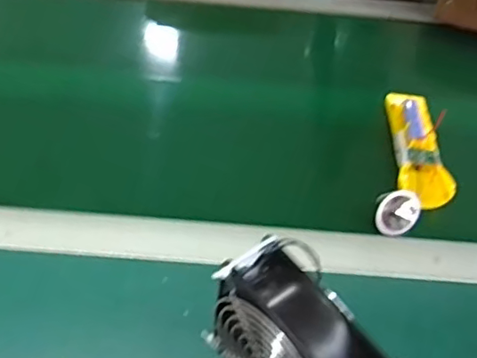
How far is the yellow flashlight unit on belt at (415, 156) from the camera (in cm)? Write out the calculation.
Endpoints: (414, 94), (403, 235)
Real span ≈ 15.2 cm
Span in the image = √((414 - 403)² + (235 - 94)²) = 141 px
Focal length ≈ 560 px
Depth = focal length × real span / span in the image = 560 × 15.2 / 141 = 60.4 cm
